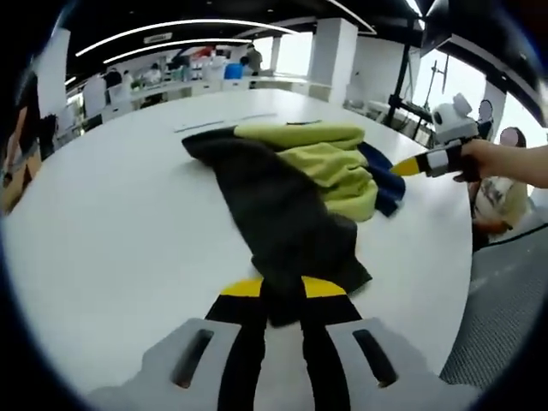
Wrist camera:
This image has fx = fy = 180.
how much behind point (291, 242) is point (253, 190)
[millimetres] Answer in a sentence.
The distance from the camera to point (253, 190) exceeds that to point (291, 242) by 47 mm.
Please determine how far apart the garment at (291, 193) and point (255, 56) are. [millimetres] Answer in a sentence.
The 3D distance between the garment at (291, 193) and point (255, 56) comes to 4574 mm.
How far back from the lens is the garment at (291, 193)? [millimetres] Answer in a sentence.
The camera is separated from the garment at (291, 193) by 174 mm.
camera to point (228, 55) distance pls
[millimetres] Answer in a sentence.
As far as I can tell, point (228, 55) is 3804 mm from the camera.
I need to know: is point (242, 259) nearer the camera than point (255, 56) is? (yes/no)
Yes.
What's the difference between how far point (367, 317) is and how far point (240, 320) is from the camera? [millimetres] Answer in a sentence.
The camera's distance to point (367, 317) is greater than its distance to point (240, 320) by 40 mm.
